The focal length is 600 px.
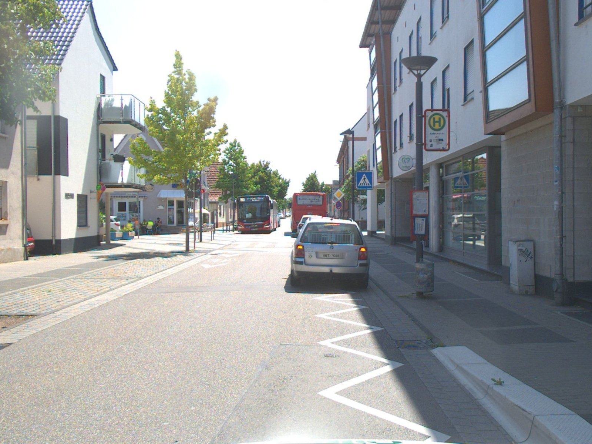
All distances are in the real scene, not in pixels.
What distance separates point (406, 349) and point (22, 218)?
58.8 feet

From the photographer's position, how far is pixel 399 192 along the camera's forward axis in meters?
29.6

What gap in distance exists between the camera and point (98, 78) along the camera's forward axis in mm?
29378

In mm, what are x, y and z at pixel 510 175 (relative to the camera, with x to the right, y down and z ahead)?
(4601, -944, 12628)

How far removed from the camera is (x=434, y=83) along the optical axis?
20461 mm

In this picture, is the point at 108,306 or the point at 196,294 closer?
the point at 108,306

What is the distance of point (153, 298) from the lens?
11462mm

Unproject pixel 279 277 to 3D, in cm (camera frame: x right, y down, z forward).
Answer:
(-42, 131, 1482)

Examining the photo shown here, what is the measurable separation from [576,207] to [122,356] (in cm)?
739

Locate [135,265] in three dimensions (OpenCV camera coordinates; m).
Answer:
(-5.07, 1.31, 19.12)

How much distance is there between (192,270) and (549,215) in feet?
34.4

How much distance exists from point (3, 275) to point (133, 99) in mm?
15159

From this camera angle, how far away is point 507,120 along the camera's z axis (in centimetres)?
1145

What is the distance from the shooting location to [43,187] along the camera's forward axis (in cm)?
2457

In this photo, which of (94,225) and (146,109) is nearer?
(146,109)

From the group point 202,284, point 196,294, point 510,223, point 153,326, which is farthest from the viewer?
point 202,284

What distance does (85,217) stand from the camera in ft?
90.9

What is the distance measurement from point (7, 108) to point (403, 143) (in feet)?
60.9

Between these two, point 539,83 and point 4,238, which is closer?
point 539,83

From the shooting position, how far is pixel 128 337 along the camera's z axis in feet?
25.4

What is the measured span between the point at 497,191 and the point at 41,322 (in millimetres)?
11493

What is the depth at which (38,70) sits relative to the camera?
11.0 meters

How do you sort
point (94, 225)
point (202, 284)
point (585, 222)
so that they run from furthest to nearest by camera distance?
point (94, 225) → point (202, 284) → point (585, 222)
